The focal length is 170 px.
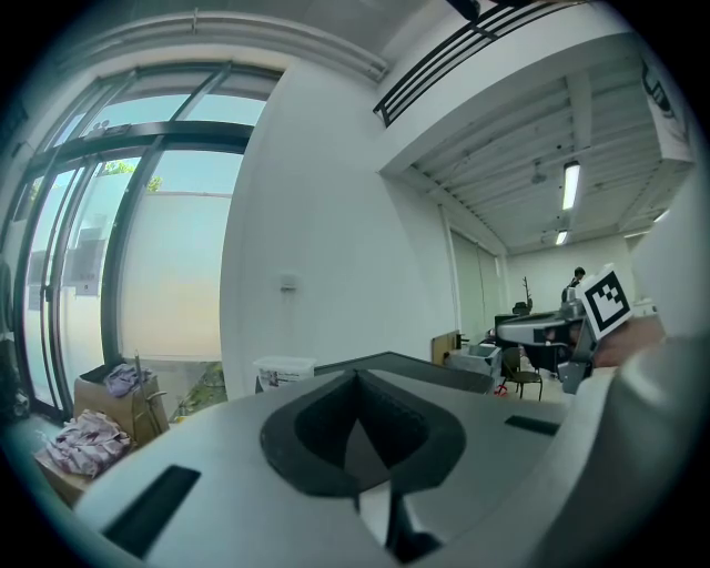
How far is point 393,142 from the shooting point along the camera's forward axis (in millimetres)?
1288

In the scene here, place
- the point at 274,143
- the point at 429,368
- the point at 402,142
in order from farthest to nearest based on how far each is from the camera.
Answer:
1. the point at 402,142
2. the point at 274,143
3. the point at 429,368

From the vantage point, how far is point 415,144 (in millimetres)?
1141

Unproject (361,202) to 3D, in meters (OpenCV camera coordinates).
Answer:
(0.067, -0.715, 1.315)

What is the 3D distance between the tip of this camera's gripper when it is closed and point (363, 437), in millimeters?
258

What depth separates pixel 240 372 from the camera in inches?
29.21

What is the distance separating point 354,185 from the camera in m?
1.30

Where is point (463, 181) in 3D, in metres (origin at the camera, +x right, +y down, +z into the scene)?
(1.510, -1.460, 1.826)

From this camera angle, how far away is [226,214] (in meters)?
1.08

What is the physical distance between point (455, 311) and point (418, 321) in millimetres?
791

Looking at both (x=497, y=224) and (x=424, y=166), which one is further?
(x=497, y=224)

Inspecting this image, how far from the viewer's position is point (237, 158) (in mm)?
1152

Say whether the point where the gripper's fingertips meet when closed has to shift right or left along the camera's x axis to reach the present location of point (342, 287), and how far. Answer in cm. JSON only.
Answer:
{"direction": "left", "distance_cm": 8.2}

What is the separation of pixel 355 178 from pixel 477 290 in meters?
3.07

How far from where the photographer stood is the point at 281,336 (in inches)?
35.17

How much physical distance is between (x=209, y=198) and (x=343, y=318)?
4.768 feet

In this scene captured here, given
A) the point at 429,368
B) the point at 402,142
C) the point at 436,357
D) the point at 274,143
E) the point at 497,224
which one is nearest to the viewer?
the point at 429,368

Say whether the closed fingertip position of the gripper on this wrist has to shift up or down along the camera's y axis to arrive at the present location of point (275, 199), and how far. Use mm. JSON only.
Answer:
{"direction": "up", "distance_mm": 623}

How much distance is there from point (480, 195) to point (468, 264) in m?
1.23

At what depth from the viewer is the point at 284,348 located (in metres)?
0.89

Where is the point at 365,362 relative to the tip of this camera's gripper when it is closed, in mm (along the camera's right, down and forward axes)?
(45, 268, 571)

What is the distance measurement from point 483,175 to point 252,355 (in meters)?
3.06

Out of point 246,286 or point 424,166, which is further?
point 424,166

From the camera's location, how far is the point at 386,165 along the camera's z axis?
1.42 metres

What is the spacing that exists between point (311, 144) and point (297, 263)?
3.438ft

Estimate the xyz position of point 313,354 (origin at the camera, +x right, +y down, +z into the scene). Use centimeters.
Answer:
(-24.5, 41.4, 97.7)

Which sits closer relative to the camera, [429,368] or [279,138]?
[429,368]
